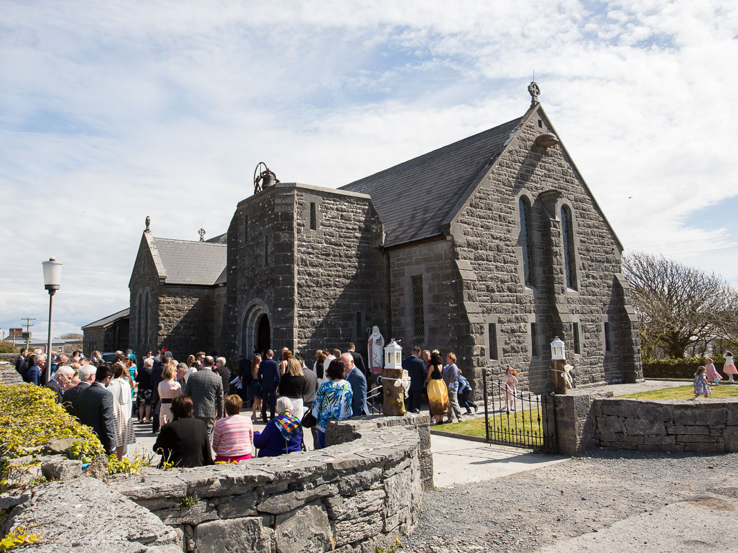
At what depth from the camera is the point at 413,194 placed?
810 inches

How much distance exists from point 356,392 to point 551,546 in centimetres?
379

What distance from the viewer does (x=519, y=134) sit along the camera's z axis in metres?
19.2

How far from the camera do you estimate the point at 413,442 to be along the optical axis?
20.2 feet

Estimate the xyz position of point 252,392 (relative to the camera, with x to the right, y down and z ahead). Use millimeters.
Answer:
(-3342, 3325, 14680)

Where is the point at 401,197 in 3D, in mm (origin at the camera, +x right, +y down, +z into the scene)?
(1325, -3248, 21166)

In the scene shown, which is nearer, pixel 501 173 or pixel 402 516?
pixel 402 516

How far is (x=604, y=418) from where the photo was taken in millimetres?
9804

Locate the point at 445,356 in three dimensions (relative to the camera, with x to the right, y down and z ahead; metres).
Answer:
(2.35, 2.47, 16.04)

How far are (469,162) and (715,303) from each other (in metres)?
26.4

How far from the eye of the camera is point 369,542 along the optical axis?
5.13 metres

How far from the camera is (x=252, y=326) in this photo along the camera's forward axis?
1868cm

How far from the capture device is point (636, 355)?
2154 cm

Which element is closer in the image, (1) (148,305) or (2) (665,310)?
(1) (148,305)

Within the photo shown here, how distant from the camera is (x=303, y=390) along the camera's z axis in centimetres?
1026

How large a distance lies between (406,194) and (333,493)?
56.5ft

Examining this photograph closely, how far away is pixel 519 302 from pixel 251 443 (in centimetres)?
1366

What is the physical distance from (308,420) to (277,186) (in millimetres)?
11060

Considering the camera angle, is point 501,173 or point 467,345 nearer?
point 467,345

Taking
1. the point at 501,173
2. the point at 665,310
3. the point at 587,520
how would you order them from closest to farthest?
the point at 587,520, the point at 501,173, the point at 665,310

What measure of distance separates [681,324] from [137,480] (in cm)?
3666

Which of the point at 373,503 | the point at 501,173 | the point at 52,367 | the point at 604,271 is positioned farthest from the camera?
the point at 604,271

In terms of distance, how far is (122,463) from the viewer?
427cm
